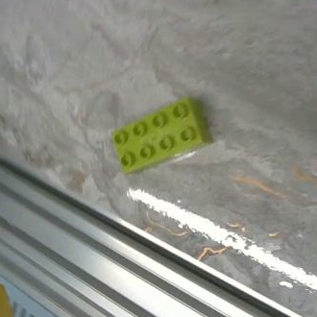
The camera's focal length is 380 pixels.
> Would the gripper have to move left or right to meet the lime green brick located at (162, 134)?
Left
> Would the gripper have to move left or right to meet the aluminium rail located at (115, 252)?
Left
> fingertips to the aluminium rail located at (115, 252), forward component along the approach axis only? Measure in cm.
16.2 cm
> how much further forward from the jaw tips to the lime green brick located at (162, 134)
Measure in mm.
162 mm
